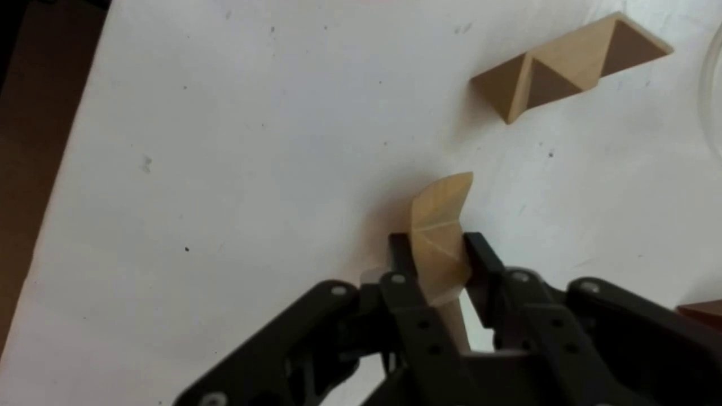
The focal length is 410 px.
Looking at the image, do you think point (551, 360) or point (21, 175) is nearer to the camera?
point (551, 360)

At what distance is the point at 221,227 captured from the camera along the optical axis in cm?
16.7

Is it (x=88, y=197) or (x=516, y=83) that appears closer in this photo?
(x=516, y=83)

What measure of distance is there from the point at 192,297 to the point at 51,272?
0.184 ft

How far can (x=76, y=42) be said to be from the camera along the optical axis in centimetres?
97.1

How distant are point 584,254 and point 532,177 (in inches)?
1.62

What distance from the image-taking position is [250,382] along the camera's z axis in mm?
87

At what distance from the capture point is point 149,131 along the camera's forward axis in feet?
0.521

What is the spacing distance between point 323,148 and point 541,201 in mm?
92

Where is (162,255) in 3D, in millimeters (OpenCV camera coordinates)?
(-82, 20, 168)

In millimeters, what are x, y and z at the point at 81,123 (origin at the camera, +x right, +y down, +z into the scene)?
(-107, -32, 157)

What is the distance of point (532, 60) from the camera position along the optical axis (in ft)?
0.447

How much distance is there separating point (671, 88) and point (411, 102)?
0.339ft

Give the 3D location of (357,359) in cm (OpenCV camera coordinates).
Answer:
(-0.2, 4.6, 12.4)

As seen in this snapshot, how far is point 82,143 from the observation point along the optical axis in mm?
159

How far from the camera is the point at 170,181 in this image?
0.162 m

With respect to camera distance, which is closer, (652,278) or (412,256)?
(412,256)

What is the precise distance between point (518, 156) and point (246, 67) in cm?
11.1

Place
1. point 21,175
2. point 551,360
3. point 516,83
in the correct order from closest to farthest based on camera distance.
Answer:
point 551,360 → point 516,83 → point 21,175

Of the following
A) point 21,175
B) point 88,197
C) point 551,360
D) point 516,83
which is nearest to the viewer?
point 551,360

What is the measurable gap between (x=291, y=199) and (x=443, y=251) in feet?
0.206

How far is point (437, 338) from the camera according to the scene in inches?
3.65

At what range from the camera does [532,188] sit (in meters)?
0.169
